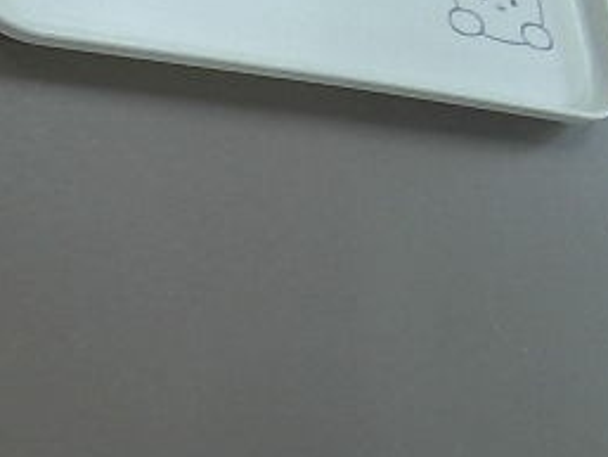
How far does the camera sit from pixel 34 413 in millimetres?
275

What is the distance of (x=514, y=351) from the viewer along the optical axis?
1.292 feet

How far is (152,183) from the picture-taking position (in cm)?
32.2

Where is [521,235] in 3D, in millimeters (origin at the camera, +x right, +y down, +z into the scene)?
(78, 3, 416)

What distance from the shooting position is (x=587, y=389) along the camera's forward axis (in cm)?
41.1

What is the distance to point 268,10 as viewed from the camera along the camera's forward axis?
37.3 cm

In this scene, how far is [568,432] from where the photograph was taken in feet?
1.301

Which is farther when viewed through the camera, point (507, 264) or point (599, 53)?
point (599, 53)

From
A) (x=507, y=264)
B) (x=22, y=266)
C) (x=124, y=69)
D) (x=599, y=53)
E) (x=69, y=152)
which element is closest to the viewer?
(x=22, y=266)

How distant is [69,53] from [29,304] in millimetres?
80

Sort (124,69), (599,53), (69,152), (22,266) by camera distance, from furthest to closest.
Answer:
(599,53)
(124,69)
(69,152)
(22,266)

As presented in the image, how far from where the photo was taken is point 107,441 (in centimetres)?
28.5

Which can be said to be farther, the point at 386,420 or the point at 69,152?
the point at 386,420

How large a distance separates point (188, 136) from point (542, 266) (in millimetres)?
152

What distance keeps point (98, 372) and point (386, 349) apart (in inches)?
4.14

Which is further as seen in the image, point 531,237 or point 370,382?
point 531,237

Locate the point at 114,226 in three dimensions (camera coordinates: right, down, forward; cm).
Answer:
(-5.4, -0.1, 30.9)

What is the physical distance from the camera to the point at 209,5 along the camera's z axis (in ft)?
1.173

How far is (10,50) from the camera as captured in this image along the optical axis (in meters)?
0.307

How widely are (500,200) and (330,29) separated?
90 millimetres

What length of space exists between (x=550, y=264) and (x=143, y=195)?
0.172 m

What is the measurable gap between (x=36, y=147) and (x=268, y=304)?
0.277ft

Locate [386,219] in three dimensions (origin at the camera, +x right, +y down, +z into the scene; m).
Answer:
(0.027, -0.003, 0.378)
